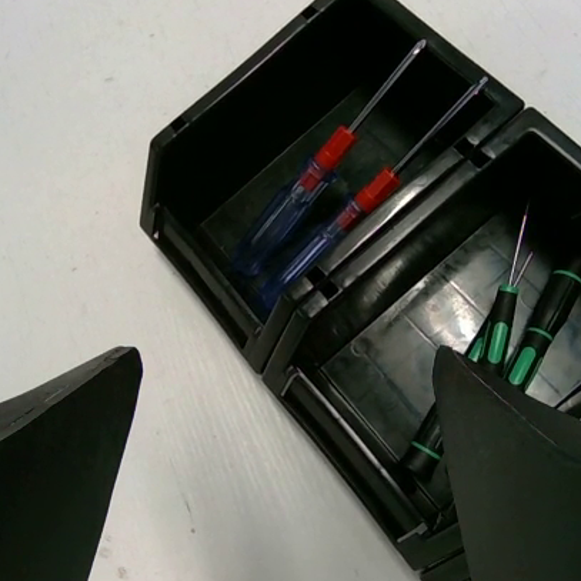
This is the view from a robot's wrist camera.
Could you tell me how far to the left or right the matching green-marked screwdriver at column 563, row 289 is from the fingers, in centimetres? right by 13.5 centimetres
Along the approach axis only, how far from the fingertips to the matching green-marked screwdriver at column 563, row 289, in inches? 4.1 inches
